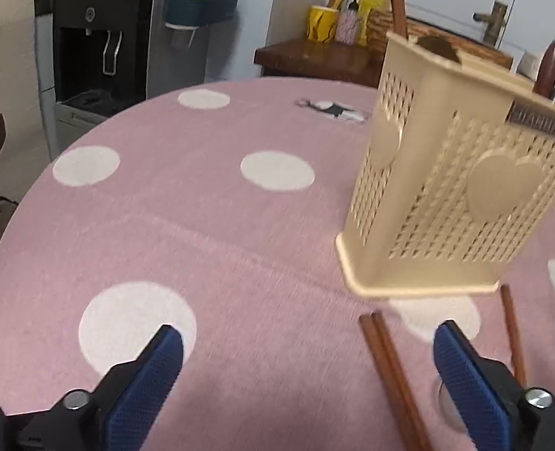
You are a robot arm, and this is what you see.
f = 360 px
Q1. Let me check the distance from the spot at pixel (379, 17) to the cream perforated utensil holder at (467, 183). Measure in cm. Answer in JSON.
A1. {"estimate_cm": 70.4}

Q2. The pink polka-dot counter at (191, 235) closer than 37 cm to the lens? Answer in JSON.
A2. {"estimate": true}

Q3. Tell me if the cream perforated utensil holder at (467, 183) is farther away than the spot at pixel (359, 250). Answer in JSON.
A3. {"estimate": false}

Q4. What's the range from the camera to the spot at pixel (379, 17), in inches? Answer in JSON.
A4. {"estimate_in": 27.2}

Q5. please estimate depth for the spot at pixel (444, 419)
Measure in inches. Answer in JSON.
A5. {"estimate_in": 6.2}

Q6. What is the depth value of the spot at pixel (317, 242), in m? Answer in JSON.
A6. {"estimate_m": 0.262}

